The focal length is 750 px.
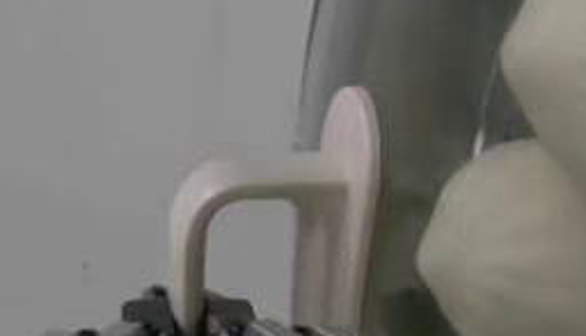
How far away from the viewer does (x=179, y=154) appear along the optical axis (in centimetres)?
51.1

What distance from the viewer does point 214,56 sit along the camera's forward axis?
50.3 centimetres

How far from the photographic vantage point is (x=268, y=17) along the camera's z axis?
50.6 cm

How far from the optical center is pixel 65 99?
1.601ft

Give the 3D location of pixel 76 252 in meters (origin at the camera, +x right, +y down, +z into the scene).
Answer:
(-0.150, 0.059, 0.509)

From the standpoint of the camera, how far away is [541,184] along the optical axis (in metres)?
0.248

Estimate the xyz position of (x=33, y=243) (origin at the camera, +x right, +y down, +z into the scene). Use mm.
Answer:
(-179, 53, 501)

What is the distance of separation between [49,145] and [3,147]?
0.031m

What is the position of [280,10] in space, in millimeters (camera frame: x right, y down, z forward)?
(-10, -106, 507)

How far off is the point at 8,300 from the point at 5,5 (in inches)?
8.05

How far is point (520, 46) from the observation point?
20.9cm

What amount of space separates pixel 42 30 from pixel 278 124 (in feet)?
0.563

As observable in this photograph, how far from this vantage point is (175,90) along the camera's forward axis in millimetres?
502

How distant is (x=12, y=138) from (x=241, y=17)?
0.175 m

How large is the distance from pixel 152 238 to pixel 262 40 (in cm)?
15.6

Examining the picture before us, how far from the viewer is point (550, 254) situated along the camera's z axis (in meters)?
0.241

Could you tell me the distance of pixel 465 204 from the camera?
262 mm

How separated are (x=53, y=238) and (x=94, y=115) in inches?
3.59
